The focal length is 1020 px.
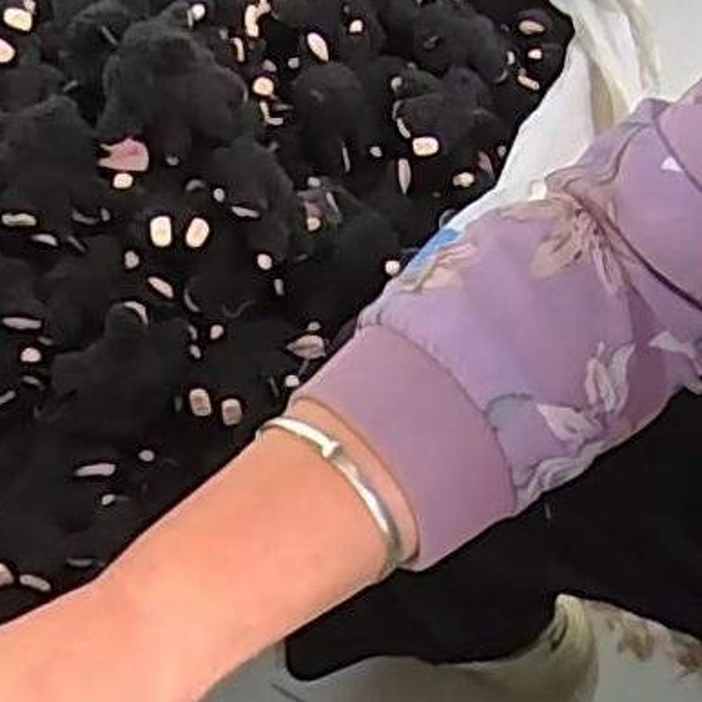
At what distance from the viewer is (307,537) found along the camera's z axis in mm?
318

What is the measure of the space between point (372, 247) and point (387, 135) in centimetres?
13.2

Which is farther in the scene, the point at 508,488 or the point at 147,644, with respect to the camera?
the point at 508,488

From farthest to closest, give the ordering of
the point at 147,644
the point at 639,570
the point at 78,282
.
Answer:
the point at 78,282
the point at 639,570
the point at 147,644

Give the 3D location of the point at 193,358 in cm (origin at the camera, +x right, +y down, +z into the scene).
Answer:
(-12.7, 0.3, 87.7)

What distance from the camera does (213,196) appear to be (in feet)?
2.91

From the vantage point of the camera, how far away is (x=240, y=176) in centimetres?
87.5

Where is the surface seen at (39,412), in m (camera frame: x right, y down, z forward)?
(-0.237, 0.044, 0.846)

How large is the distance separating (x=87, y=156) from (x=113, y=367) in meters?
0.18

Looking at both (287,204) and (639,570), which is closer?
(639,570)

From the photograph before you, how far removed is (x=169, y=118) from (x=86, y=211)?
9.9 cm

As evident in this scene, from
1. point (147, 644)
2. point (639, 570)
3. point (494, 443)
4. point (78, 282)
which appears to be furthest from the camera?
point (78, 282)

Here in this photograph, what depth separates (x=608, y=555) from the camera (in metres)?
0.48

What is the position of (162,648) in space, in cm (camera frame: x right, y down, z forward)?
(-4.8, 7.8, 29.4)

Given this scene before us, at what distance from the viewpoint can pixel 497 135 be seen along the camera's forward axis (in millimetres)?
952

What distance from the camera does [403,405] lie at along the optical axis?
341mm

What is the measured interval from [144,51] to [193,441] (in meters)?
0.32

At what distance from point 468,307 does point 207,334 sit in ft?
1.78

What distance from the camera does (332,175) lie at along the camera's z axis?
3.372 feet

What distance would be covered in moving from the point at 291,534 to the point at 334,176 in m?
0.75

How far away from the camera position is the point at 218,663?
307mm

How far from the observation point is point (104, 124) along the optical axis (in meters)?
0.86

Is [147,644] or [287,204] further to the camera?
[287,204]
